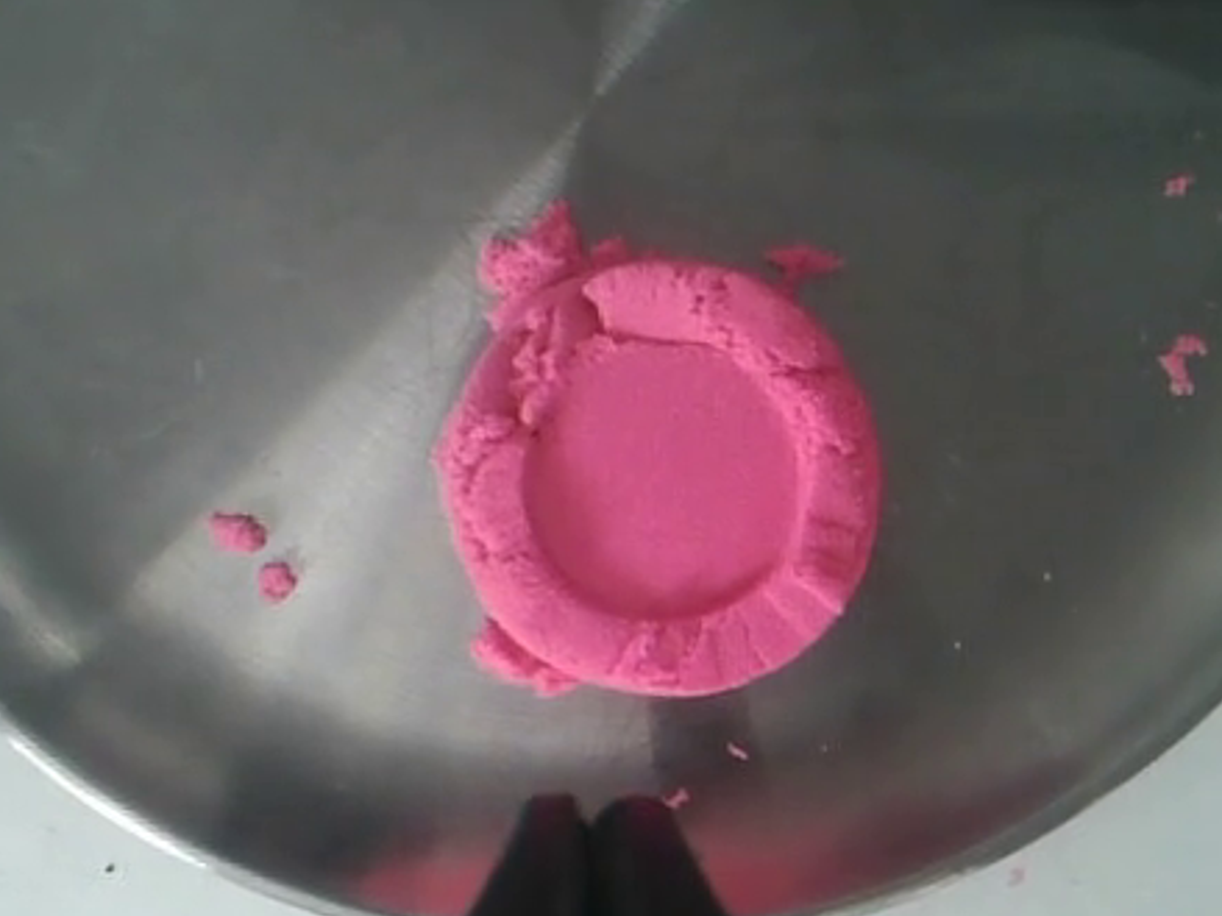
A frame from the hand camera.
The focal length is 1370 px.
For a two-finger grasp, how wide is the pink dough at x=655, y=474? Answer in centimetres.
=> 6.2 centimetres
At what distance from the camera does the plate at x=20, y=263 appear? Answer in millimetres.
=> 216 millimetres
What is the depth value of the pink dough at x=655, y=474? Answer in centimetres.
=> 19.3 centimetres
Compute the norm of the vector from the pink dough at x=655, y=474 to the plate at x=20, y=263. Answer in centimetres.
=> 10.6 centimetres
